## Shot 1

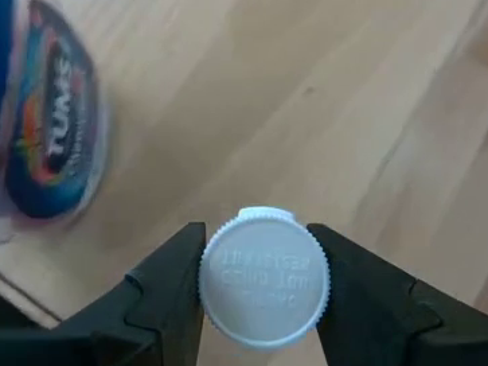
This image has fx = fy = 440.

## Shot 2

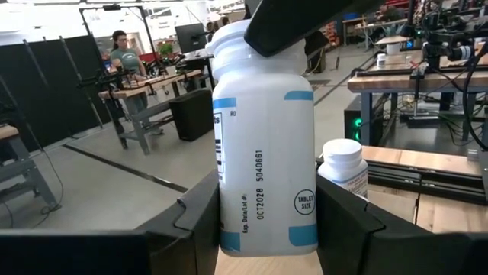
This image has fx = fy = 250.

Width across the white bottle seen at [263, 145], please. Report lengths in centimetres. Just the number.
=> 3.4
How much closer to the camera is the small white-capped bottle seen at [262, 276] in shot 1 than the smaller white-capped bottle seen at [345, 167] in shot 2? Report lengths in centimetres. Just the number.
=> 17.4
